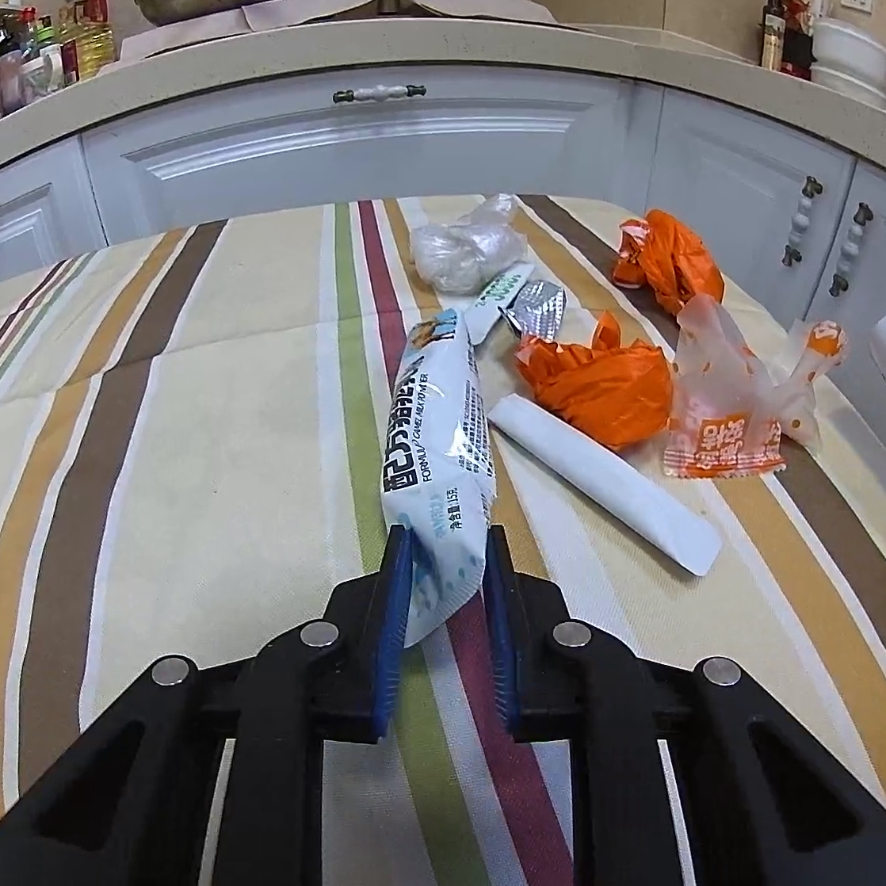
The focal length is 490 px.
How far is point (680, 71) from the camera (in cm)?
50.6
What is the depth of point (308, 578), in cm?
13.8
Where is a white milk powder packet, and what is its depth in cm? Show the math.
Location: (436, 472)
Endpoints: (381, 484), (493, 468)
Size in the image = sqrt((493 - 381)^2 + (484 - 468)^2) = 113 px
Physical size: about 3.3 cm
Depth = focal length * physical size / size in the image = 490 * 3.3 / 113 = 14.3 cm
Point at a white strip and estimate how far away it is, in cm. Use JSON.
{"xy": [488, 819], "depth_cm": 8.8}
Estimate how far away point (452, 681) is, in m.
0.117
